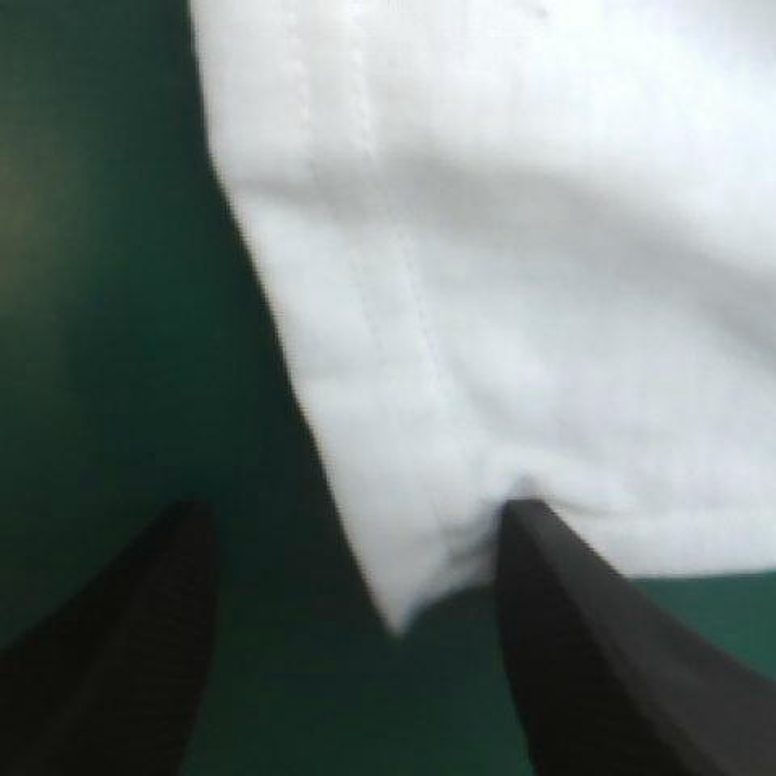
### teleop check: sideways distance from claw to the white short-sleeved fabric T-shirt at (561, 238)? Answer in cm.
2.6 centimetres to the right.

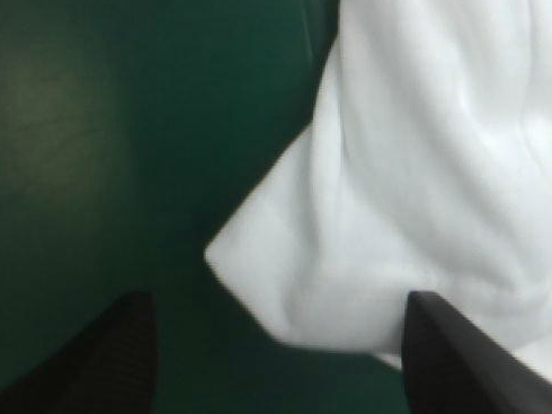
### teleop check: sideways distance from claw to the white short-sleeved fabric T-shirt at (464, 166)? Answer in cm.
3.9 centimetres to the right.

